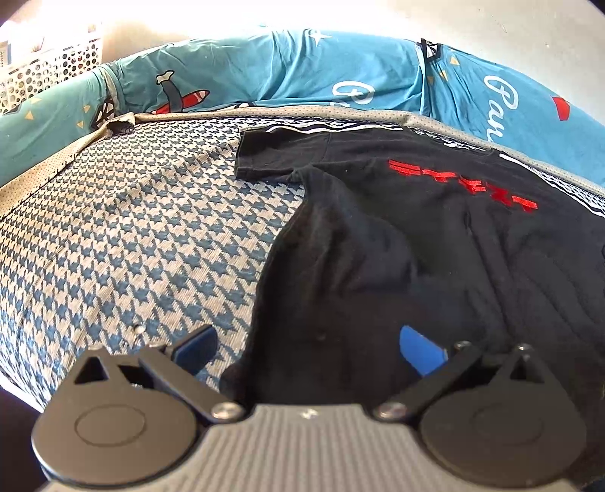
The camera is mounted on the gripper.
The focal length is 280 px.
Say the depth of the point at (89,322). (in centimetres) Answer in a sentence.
Along the camera's viewing axis, the point at (89,322) is 16 cm out.
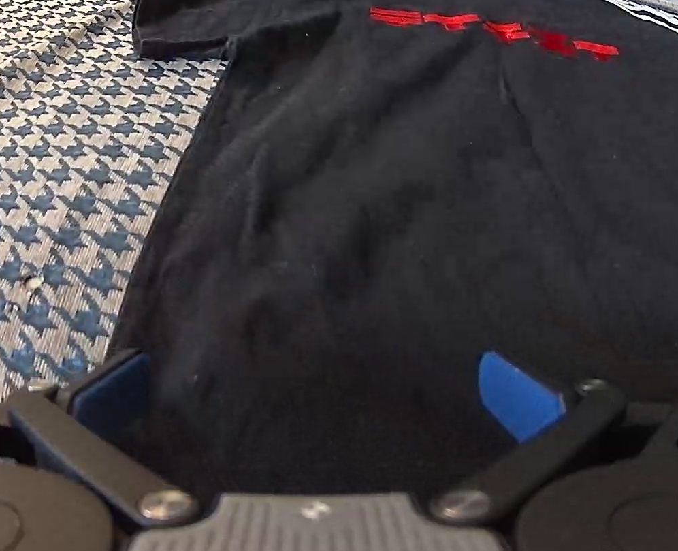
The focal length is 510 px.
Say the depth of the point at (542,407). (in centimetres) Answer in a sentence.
Along the camera's viewing axis, the point at (542,407) is 10 cm out.
